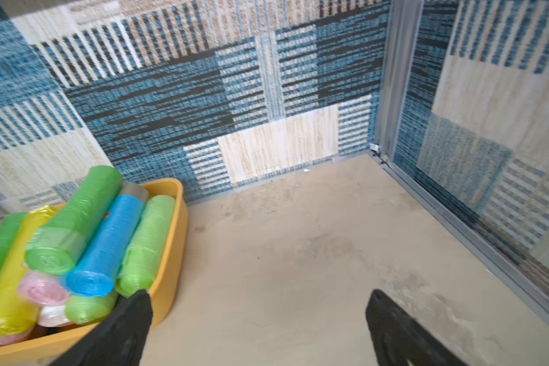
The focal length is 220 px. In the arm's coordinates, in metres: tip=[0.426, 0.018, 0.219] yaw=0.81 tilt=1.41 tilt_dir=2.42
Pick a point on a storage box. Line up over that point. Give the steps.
Storage box: pixel (49, 345)
Spot straight below the gripper: below the picture
Gap right in the picture: about -0.277 m
Gap up in the picture: about 0.053 m
Picture right, in the arm's axes = (cos(yaw), sin(yaw)) = (cos(0.81), sin(0.81)) = (0.689, 0.724)
Picture up, in the arm's axes = (-sin(yaw), cos(yaw)) = (-0.724, 0.689)
Move = gap right * picture right + gap up * picture up = -0.277 * (0.689, 0.724) + 0.053 * (-0.724, 0.689) = (-0.229, -0.164) m
Target = tip + move = (0.426, 0.018) + (-0.229, -0.164) = (0.197, -0.146) m
Length of the move = sqrt((-0.229)^2 + (-0.164)^2) = 0.282 m
Lined up before moving (within 0.02 m)? 0.282 >= 0.02, so no
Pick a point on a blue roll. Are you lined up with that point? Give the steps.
Blue roll: pixel (91, 278)
Spot straight below the gripper: below the picture
Gap right in the picture: about -0.211 m
Gap up in the picture: about 0.091 m
Picture right, in the arm's axes = (cos(yaw), sin(yaw)) = (cos(0.81), sin(0.81)) = (0.689, 0.724)
Picture up, in the arm's axes = (-sin(yaw), cos(yaw)) = (-0.724, 0.689)
Move = gap right * picture right + gap up * picture up = -0.211 * (0.689, 0.724) + 0.091 * (-0.724, 0.689) = (-0.211, -0.090) m
Target = tip + move = (0.426, 0.018) + (-0.211, -0.090) = (0.215, -0.072) m
Length of the move = sqrt((-0.211)^2 + (-0.090)^2) = 0.229 m
Lined up (within 0.02 m)? 0.229 >= 0.02, so no
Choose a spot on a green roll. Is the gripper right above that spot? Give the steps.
Green roll: pixel (60, 239)
Spot straight below the gripper: below the picture
Gap right in the picture: about -0.224 m
Gap up in the picture: about 0.106 m
Picture right, in the arm's axes = (cos(yaw), sin(yaw)) = (cos(0.81), sin(0.81)) = (0.689, 0.724)
Picture up, in the arm's axes = (-sin(yaw), cos(yaw)) = (-0.724, 0.689)
Move = gap right * picture right + gap up * picture up = -0.224 * (0.689, 0.724) + 0.106 * (-0.724, 0.689) = (-0.231, -0.089) m
Target = tip + move = (0.426, 0.018) + (-0.231, -0.089) = (0.195, -0.071) m
Length of the move = sqrt((-0.231)^2 + (-0.089)^2) = 0.248 m
Lined up (within 0.02 m)? 0.248 >= 0.02, so no
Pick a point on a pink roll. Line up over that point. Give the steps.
Pink roll: pixel (40, 288)
Spot straight below the gripper: below the picture
Gap right in the picture: about -0.263 m
Gap up in the picture: about 0.082 m
Picture right, in the arm's axes = (cos(yaw), sin(yaw)) = (cos(0.81), sin(0.81)) = (0.689, 0.724)
Picture up, in the arm's axes = (-sin(yaw), cos(yaw)) = (-0.724, 0.689)
Move = gap right * picture right + gap up * picture up = -0.263 * (0.689, 0.724) + 0.082 * (-0.724, 0.689) = (-0.241, -0.134) m
Target = tip + move = (0.426, 0.018) + (-0.241, -0.134) = (0.185, -0.116) m
Length of the move = sqrt((-0.241)^2 + (-0.134)^2) = 0.276 m
Lined up before moving (within 0.02 m)? 0.276 >= 0.02, so no
